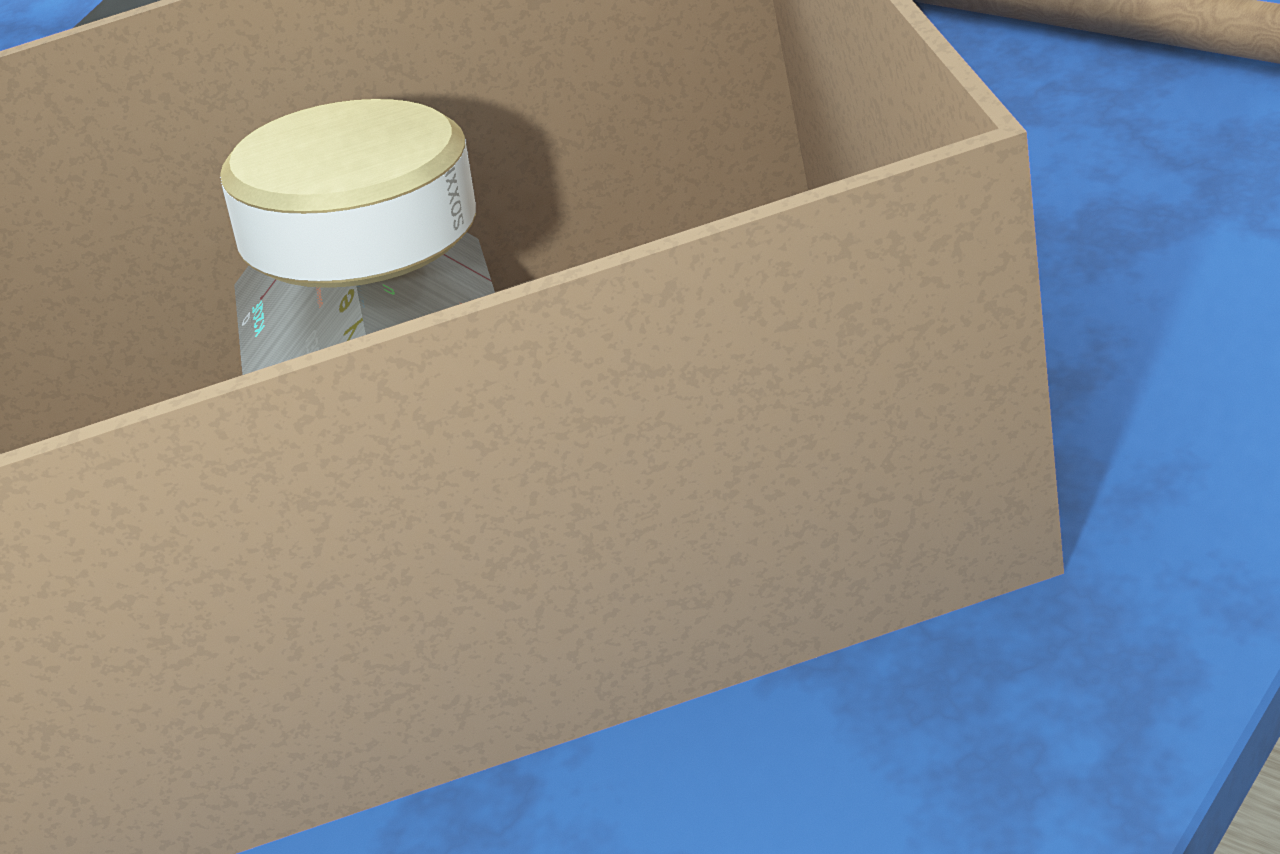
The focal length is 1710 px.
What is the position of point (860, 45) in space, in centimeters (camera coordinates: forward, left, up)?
(57.3, -7.4, 12.8)

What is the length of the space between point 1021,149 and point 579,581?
0.585 ft

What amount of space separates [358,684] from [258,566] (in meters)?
0.057

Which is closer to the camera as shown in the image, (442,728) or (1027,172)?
(1027,172)

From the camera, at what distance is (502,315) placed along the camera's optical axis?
446 mm

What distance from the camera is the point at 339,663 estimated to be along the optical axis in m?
0.507

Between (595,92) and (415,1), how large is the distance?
0.084 m

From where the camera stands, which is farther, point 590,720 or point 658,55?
point 658,55

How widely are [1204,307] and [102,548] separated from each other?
0.407 meters

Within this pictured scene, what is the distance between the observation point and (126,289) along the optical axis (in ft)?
2.307

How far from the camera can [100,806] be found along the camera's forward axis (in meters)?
0.520

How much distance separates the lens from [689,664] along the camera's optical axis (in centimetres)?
54.3

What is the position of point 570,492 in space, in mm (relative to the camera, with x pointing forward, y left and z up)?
(488, 20, -19)

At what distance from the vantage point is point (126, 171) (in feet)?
2.205

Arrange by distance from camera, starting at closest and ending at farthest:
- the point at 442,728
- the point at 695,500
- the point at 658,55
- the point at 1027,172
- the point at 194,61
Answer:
the point at 1027,172, the point at 695,500, the point at 442,728, the point at 194,61, the point at 658,55

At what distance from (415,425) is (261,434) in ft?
0.133

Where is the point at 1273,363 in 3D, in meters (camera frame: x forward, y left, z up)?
(0.610, -0.226, 0.023)

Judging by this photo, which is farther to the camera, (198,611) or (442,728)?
(442,728)

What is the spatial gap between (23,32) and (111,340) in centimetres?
45.6

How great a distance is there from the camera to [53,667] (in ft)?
1.583

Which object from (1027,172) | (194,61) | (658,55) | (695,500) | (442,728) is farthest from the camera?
(658,55)

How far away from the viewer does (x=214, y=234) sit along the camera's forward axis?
2.288 ft

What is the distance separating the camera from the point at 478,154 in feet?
2.309
